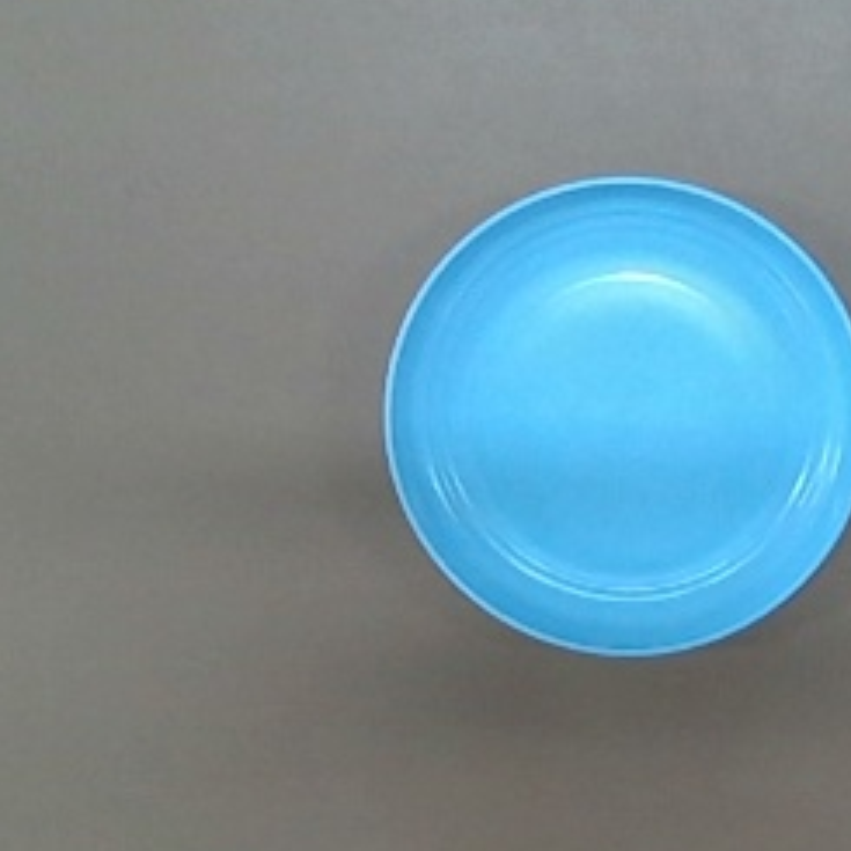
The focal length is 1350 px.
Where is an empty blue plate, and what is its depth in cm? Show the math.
Position in the image: (633, 418)
Edge pixels: (628, 178), (628, 654)
Span in pixels = 654 - 178 = 476 px
Real span ≈ 19.7 cm
Distance = focal length * real span / span in pixels = 1350 * 19.7 / 476 = 55.9 cm
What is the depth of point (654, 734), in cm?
59.9
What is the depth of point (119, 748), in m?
0.607
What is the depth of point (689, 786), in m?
0.603
